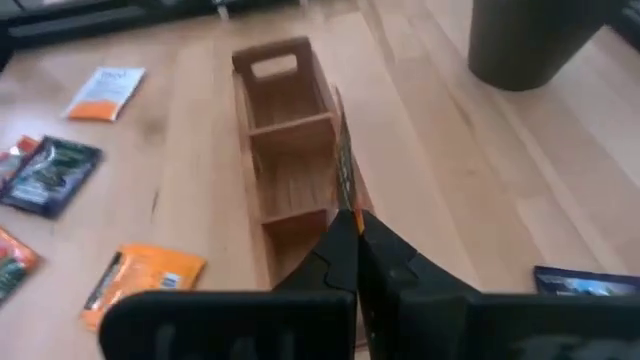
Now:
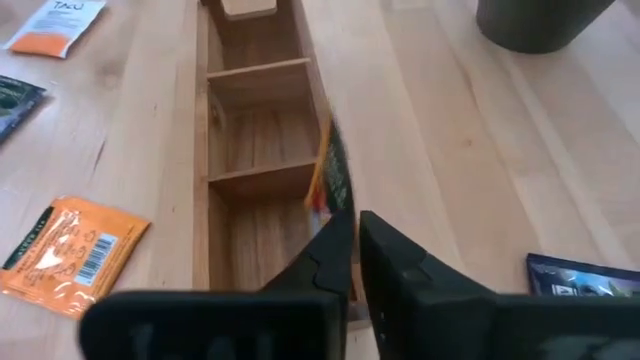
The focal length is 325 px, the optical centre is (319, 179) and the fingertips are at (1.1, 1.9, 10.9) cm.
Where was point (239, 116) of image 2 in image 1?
[272, 163]
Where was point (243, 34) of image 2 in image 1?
[270, 92]
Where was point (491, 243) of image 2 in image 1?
[501, 259]
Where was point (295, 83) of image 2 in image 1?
[322, 135]
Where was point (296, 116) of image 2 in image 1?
[321, 161]
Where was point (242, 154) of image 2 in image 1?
[282, 198]
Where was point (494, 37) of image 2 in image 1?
[485, 78]
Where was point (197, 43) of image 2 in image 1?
[236, 106]
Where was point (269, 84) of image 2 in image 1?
[299, 137]
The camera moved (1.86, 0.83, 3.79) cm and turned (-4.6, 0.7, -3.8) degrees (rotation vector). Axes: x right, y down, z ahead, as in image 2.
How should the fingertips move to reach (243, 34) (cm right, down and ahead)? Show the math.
Same point in image 1: (270, 92)
Lens distortion: small
Without the rotation = (270, 92) rotated by (4.6, -0.7, 3.8) degrees = (272, 60)
Disparity in x = 272 − 243 = 29 px
Pixels from centre = 272 − 319 = -47 px
Depth = (focal length × move right − pixels from centre × move ahead) ÷ disparity = (325 × 1.86 − (-47) × 3.79) ÷ 29 = (604.5 − (-178.13)) ÷ 29 = 782.63 ÷ 29 = 27.0 cm
Right of the camera = (x − centre x) × depth ÷ focal length = (243 − 319) × 27.0 ÷ 325 = -6.3 cm
Down from the camera = (y − centre y) × depth ÷ focal length = (34 − 179) × 27.0 ÷ 325 = -12.0 cm
From the fingertips = (right, down, depth) − fingertips = (-6.3, -12.0, 27.0) − (1.1, 1.9, 10.9) = (-7.4, -13.9, 16.1) cm
Between the fingers? no
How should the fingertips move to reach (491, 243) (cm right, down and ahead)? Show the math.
Same point in image 1: (501, 259)
Lens distortion: small
Without the rotation = (501, 259) rotated by (4.6, -0.7, 3.8) degrees = (488, 243)
Disparity in x = 488 − 491 = -3 px, too small to triangulate
Estimated depth ≈ 19.6 cm
Right of the camera = (x − centre x) × depth ÷ focal length = (491 − 319) × 19.6 ÷ 325 = 10.4 cm
Down from the camera = (y − centre y) × depth ÷ focal length = (243 − 179) × 19.6 ÷ 325 = 3.9 cm
From the fingertips = (right, down, depth) − fingertips = (10.4, 3.9, 19.6) − (1.1, 1.9, 10.9) = (9.3, 2.0, 8.7) cm
Between the fingers? no
